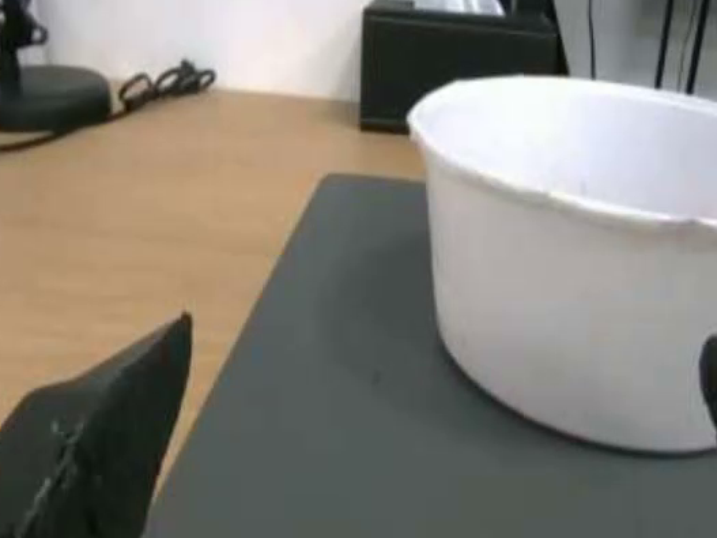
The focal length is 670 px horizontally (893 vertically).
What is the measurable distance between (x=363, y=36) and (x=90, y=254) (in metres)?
0.339

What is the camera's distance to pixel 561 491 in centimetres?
29.1

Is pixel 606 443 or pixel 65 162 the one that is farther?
pixel 65 162

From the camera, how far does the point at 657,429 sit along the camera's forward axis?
293 millimetres

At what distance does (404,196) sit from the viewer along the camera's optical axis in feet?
1.843

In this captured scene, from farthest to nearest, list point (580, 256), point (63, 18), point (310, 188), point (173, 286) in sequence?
1. point (63, 18)
2. point (310, 188)
3. point (173, 286)
4. point (580, 256)

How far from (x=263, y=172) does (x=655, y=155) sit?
0.340m

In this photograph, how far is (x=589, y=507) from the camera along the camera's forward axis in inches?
11.13

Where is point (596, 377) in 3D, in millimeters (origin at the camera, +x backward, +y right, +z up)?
(-290, 108, -36)

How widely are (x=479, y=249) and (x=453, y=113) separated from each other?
0.426 feet

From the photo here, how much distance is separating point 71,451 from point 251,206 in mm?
473

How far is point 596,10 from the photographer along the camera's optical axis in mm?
2725

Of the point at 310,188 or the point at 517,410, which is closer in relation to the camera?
the point at 517,410

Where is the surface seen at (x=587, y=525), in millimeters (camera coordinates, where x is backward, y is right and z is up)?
(-274, 99, -82)

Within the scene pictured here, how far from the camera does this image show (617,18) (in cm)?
272.0

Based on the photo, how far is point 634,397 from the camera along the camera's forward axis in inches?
11.33

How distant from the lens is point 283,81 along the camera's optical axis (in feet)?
2.817

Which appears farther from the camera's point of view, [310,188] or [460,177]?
[310,188]

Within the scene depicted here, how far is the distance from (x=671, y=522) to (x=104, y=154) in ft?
1.811

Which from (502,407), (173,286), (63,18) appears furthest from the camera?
(63,18)

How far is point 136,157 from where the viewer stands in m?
0.643

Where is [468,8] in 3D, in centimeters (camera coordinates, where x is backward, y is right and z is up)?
(-71.0, 11.7, 20.3)

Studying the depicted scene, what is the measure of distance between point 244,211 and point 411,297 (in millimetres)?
183
